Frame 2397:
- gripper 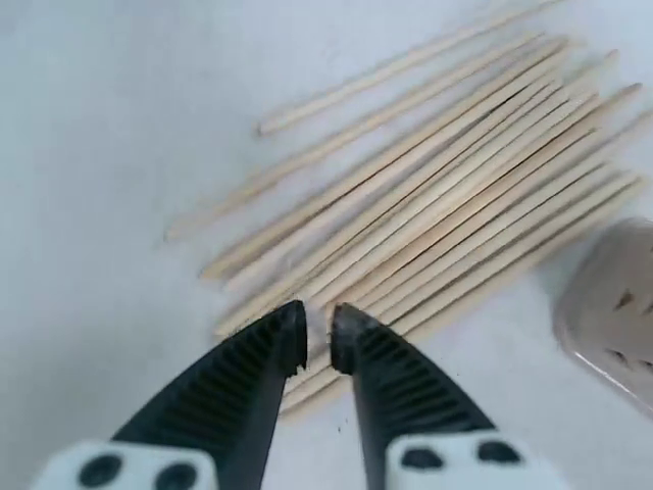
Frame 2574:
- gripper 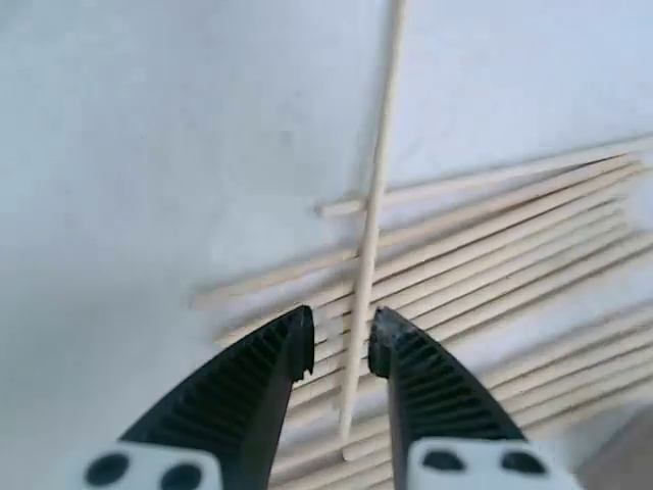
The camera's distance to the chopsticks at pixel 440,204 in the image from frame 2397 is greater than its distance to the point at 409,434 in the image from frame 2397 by 120 mm.
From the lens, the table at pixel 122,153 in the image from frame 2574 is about 188 mm away.
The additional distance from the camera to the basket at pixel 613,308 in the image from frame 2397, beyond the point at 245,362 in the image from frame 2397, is 76 mm.
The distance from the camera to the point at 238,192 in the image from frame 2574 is 191 mm.
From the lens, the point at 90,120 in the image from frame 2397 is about 206 mm away.
